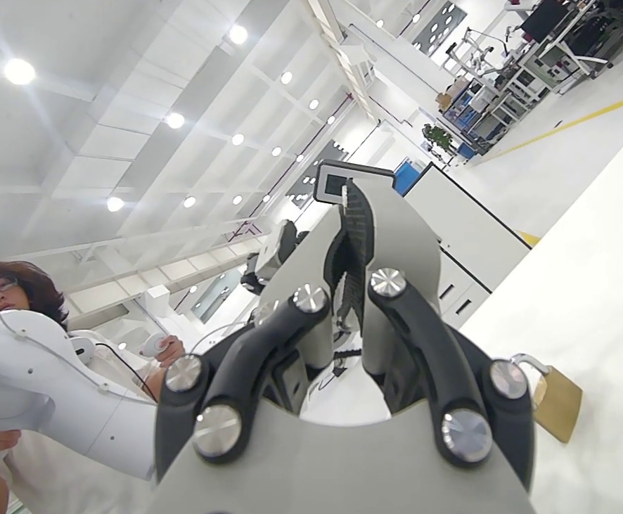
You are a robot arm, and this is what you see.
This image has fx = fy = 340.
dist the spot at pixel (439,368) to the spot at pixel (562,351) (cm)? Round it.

That's roughly 33 centimetres.

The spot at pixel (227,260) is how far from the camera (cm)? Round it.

It's roughly 654 centimetres from the lens.

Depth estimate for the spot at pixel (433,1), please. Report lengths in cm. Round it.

I'd estimate 533 centimetres.

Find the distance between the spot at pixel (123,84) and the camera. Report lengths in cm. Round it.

The depth is 303 centimetres.

